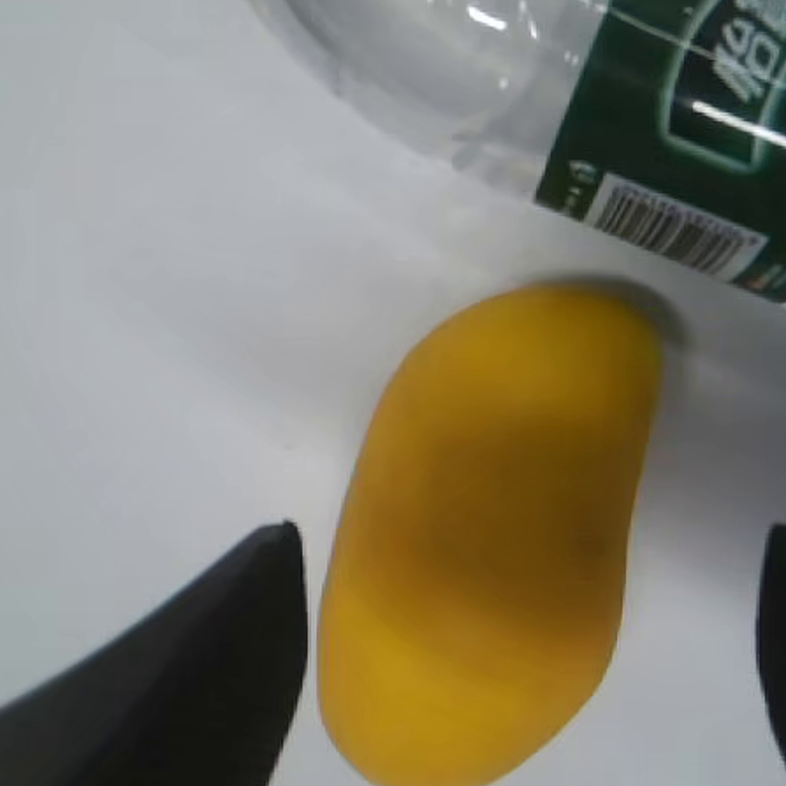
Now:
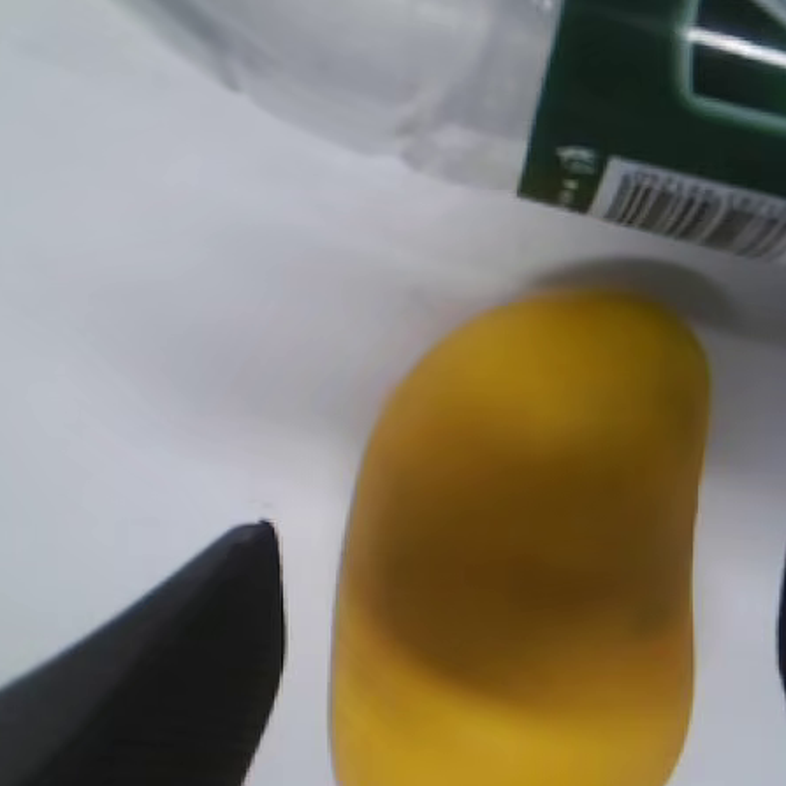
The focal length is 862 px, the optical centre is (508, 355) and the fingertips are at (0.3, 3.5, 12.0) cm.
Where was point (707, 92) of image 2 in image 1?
[678, 133]
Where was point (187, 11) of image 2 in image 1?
[316, 28]
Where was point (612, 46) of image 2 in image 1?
[616, 94]
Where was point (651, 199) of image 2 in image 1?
[631, 210]
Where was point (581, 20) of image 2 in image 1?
[596, 75]
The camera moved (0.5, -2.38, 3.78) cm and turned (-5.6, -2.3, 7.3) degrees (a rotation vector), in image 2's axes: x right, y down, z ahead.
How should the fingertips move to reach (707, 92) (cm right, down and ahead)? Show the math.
Same point in image 1: (678, 133)
Lens distortion: small
With the camera's turn undone = (678, 133) rotated by (5.6, 2.3, -7.3) degrees = (684, 15)
Disparity in y = 15 - 92 = -77 px
Pixels from centre = 15 - 355 = -340 px
Depth = (focal length * move down - pixels from centre * move ahead) / disparity = (862 * (-2.38) - (-340) * 3.78) / (-77) = (-2051.56 - (-1285.2)) / (-77) = -766.36 / (-77) = 10.0 cm
Right of the camera = (x - centre x) * depth / focal length = (707 - 508) * 10.0 / 862 = 2.3 cm
Down from the camera = (y - centre y) * depth / focal length = (92 - 355) * 10.0 / 862 = -3.1 cm
From the fingertips = (right, down, depth) - fingertips = (2.3, -3.1, 10.0) - (0.3, 3.5, 12.0) = (2.0, -6.6, -2.0) cm
Would closing now pinch that exact spot? no
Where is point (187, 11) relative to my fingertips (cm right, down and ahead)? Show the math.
Same point in image 1: (316, 28)
Lens distortion: small
With the camera's turn undone = (316, 28) rotated by (5.6, 2.3, -7.3) degrees = (298, -42)
Disparity in x = 298 - 187 = 111 px
Pixels from centre = 298 - 508 = -210 px
Depth = (focal length * move right - pixels from centre * move ahead) / disparity = (862 * 0.5 - (-210) * 3.78) / 111 = (431 - (-793.8)) / 111 = 1224.8 / 111 = 11.0 cm
Right of the camera = (x - centre x) * depth / focal length = (187 - 508) * 11.0 / 862 = -4.1 cm
Down from the camera = (y - centre y) * depth / focal length = (11 - 355) * 11.0 / 862 = -4.4 cm
From the fingertips = (right, down, depth) - fingertips = (-4.1, -4.4, 11.0) - (0.3, 3.5, 12.0) = (-4.4, -7.9, -1.0) cm
Would closing now pinch that exact spot? no
